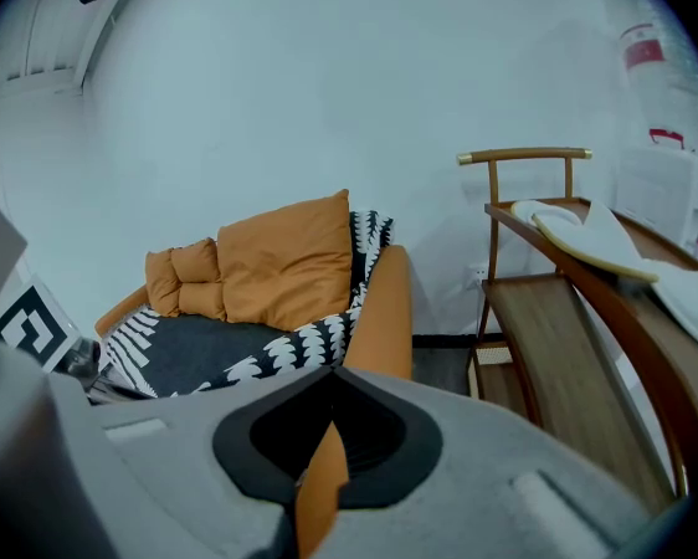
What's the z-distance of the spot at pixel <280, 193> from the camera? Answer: Maybe 57.7 centimetres.
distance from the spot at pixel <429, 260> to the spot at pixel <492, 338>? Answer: 44.0 centimetres or so.
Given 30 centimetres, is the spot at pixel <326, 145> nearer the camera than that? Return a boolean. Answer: False
